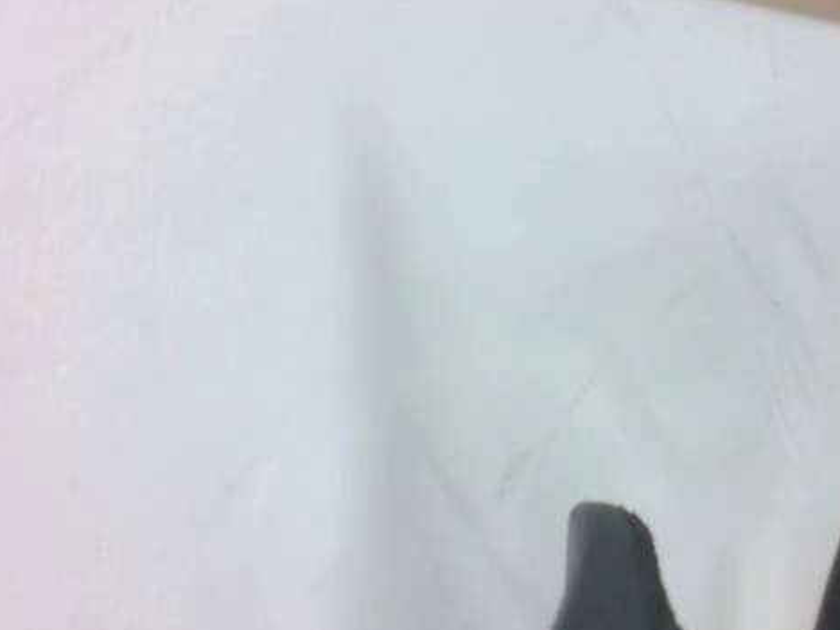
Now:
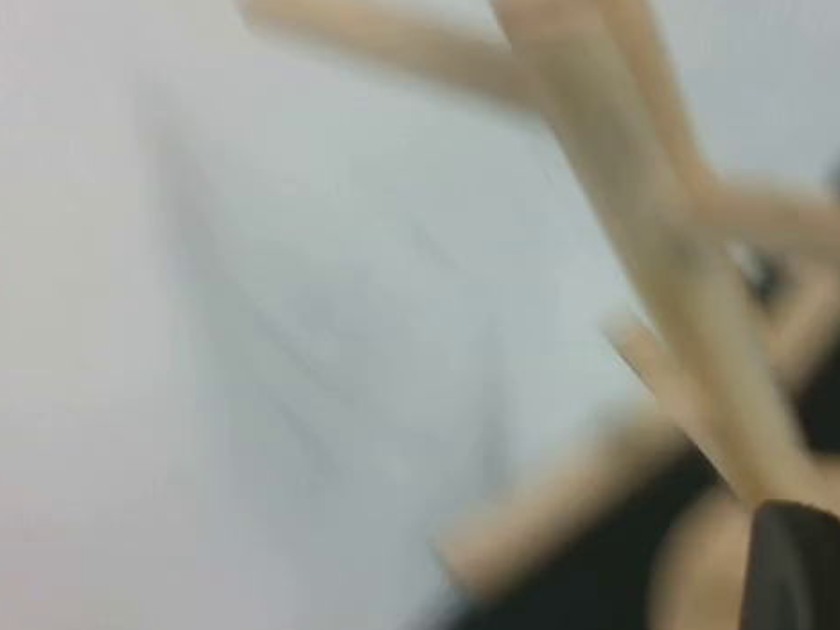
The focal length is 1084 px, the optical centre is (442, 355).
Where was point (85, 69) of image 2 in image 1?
[330, 255]
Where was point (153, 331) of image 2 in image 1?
[358, 553]
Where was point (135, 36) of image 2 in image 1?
[386, 226]
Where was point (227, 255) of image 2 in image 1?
[451, 473]
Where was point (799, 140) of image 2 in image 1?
out of view
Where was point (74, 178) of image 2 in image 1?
[300, 367]
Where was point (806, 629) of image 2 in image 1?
on the gripper
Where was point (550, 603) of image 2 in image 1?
out of view
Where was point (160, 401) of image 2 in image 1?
out of view
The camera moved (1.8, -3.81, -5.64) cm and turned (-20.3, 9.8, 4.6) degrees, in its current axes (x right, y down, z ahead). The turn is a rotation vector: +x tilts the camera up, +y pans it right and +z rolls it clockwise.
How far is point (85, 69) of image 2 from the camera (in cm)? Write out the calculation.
Same point in image 1: (330, 255)
Lens distortion: small
With the camera's turn undone = (330, 255) rotated by (20.3, -9.8, -4.6) degrees = (87, -157)
Disparity in y = -157 - 69 = -226 px
Pixels from centre = -157 - 355 = -512 px
Depth = (focal length * move down - pixels from centre * move ahead) / disparity = (1084 * (-3.81) - (-512) * (-5.64)) / (-226) = (-4130.04 - 2887.68) / (-226) = -7017.72 / (-226) = 31.1 cm
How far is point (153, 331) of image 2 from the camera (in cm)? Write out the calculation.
Same point in image 1: (358, 553)
Lens distortion: small
With the camera's turn undone = (358, 553) rotated by (20.3, -9.8, -4.6) degrees = (167, 178)
Disparity in y = 178 - 331 = -153 px
Pixels from centre = 178 - 355 = -177 px
Depth = (focal length * move down - pixels from centre * move ahead) / disparity = (1084 * (-3.81) - (-177) * (-5.64)) / (-153) = (-4130.04 - 998.28) / (-153) = -5128.32 / (-153) = 33.5 cm
